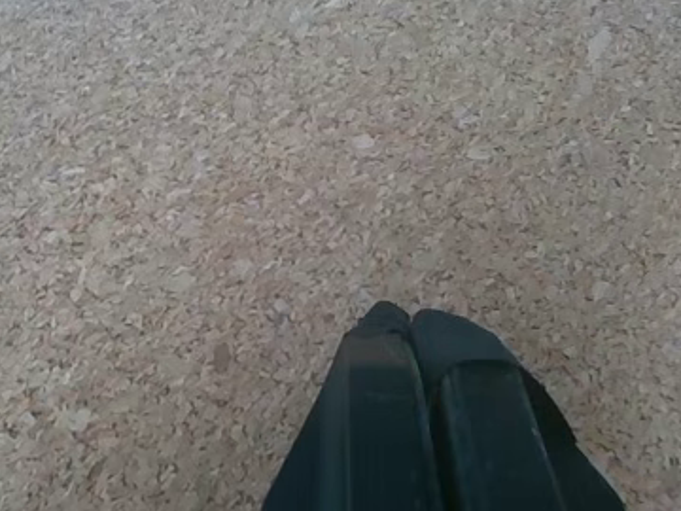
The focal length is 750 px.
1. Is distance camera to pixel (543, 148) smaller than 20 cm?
Yep.
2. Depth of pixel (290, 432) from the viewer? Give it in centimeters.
~9.9 cm.
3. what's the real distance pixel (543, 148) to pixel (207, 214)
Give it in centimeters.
~5.5 cm.
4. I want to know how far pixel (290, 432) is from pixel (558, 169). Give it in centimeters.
~5.8 cm.
